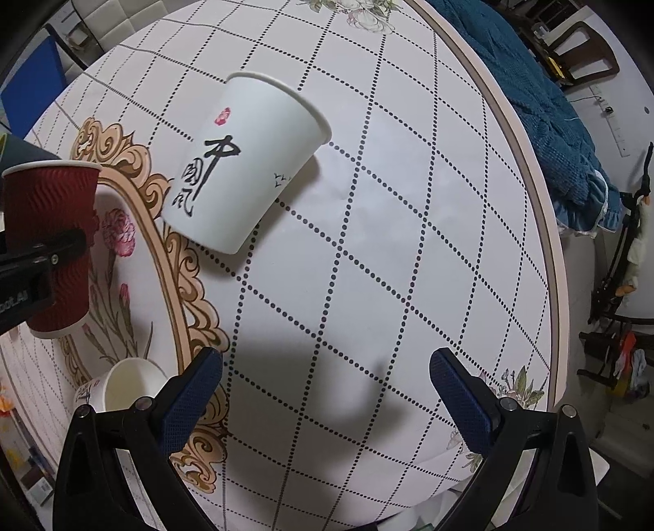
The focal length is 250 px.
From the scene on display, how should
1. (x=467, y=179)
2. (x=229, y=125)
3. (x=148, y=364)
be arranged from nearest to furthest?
(x=229, y=125), (x=148, y=364), (x=467, y=179)

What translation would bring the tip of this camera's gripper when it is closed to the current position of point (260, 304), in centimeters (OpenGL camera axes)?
(-4.4, 1.9, -3.7)

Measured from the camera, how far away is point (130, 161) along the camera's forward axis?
14.9 centimetres

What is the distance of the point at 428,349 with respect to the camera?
0.179m

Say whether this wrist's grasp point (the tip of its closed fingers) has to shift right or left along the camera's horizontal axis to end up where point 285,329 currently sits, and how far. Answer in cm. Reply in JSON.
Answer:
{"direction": "left", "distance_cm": 2.8}

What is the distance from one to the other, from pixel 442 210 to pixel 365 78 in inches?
5.16

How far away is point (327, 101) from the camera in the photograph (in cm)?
16.2

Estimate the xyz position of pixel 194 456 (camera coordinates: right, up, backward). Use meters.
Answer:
(-0.121, -0.166, -0.167)

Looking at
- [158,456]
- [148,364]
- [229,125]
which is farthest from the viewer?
[148,364]

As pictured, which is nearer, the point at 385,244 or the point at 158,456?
the point at 158,456

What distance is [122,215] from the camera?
0.496 ft

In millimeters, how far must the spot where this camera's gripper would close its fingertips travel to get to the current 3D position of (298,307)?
46

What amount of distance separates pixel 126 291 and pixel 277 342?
131mm

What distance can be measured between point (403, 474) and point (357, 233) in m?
0.233

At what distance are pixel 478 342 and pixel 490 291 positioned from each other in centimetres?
4.5

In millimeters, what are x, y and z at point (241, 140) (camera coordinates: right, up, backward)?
(-38, 63, -99)

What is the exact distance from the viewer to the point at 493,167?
17.8 centimetres

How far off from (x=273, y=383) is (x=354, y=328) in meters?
0.072

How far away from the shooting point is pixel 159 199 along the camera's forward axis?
0.505 ft

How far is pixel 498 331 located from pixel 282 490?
25.3 cm

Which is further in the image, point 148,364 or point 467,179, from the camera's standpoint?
point 467,179

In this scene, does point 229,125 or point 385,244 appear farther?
point 385,244

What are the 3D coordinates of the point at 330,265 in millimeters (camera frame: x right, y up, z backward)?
(4, 8, -169)

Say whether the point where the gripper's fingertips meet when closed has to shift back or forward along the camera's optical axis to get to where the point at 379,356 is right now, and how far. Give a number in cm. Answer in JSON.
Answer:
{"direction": "forward", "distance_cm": 4.6}

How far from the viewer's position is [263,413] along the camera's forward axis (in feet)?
0.558

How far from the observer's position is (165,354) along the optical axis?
0.161 metres

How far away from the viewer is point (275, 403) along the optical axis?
0.560 ft
